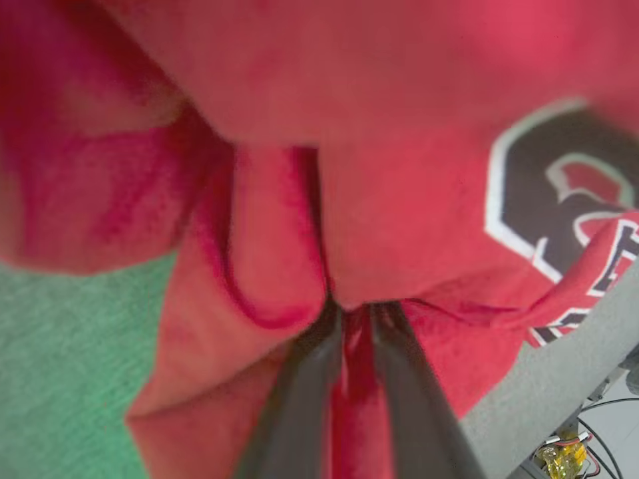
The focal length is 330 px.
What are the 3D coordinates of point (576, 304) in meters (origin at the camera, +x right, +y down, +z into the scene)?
(0.086, 0.022, 0.100)

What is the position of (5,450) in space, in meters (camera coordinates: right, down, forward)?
(-0.079, 0.053, 0.086)

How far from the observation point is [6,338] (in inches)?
3.15

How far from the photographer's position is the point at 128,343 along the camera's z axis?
8.9 cm

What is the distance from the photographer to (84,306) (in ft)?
0.274

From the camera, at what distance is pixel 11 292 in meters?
0.078

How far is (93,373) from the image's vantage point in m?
0.088

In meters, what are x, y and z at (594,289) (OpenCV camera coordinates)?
(0.093, 0.017, 0.099)

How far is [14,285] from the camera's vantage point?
3.08 inches

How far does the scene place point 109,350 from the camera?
3.46 inches

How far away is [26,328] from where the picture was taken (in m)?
0.081

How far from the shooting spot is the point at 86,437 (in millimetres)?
91
